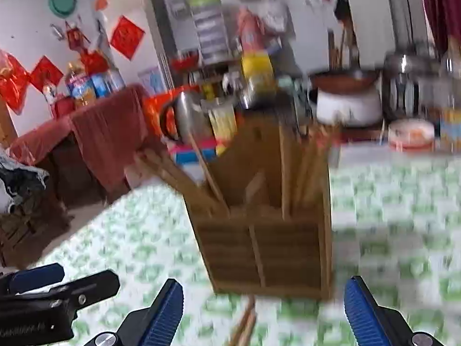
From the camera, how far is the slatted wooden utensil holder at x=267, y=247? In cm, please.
29.5 cm.
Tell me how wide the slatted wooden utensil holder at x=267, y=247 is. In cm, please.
14.7 cm.
